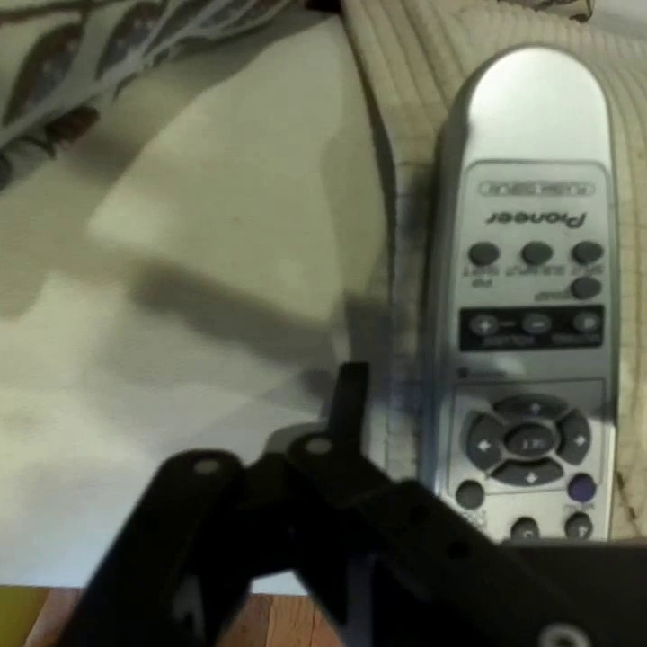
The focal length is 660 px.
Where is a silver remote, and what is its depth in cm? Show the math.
Position in the image: (518, 437)
Edge pixels: (429, 291), (618, 294)
Size in the image = √((618 − 429)² + (294 − 291)²) = 189 px
Real size ≈ 4.5 cm
Depth = focal length × real size ÷ size in the image = 660 × 4.5 ÷ 189 = 15.7 cm
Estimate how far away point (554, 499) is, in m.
0.16
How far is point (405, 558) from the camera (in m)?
0.09
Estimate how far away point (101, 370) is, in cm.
16.1
